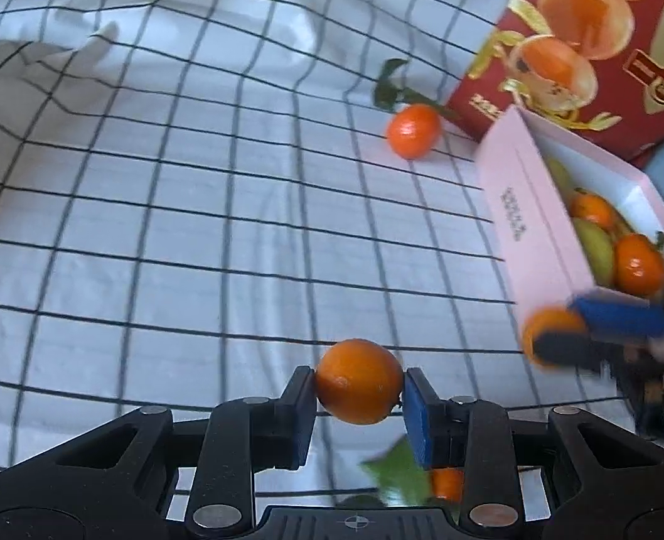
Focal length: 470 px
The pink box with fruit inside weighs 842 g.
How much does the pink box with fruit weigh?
The pink box with fruit weighs 842 g.
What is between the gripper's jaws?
It is a small round orange fruit that looks like a mandarin.
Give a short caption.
A gripper holds a small orange fruit above a white cloth with a dark grid pattern.
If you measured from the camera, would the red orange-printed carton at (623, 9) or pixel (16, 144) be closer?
Should be pixel (16, 144).
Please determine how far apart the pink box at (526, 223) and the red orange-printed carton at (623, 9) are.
About 22.4 cm apart.
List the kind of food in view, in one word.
Fruit
